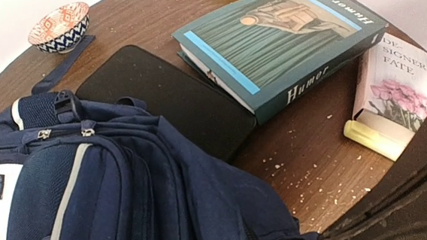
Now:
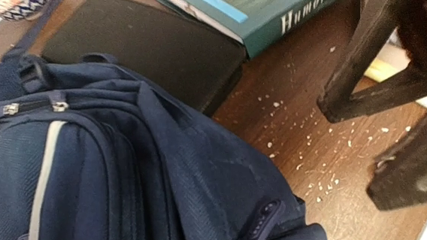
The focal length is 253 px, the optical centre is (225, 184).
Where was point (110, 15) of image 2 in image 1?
[141, 70]
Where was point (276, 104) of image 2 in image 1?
[277, 166]
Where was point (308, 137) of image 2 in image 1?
[301, 195]
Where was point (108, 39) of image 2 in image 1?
[140, 94]
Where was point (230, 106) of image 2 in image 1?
[239, 165]
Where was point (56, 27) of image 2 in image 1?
[87, 66]
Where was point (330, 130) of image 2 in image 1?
[320, 190]
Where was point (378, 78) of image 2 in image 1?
[366, 144]
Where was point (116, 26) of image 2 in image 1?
[147, 82]
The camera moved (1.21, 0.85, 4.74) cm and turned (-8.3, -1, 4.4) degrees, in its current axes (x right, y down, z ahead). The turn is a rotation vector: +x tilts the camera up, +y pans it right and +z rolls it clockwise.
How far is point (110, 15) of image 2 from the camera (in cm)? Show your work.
Same point in image 1: (141, 70)
Lens distortion: too large to triangulate
Depth by eye ~ 20.4 cm
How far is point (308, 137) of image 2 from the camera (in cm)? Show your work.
Same point in image 1: (301, 195)
Lens distortion: too large to triangulate
Depth by eye ~ 21.0 cm
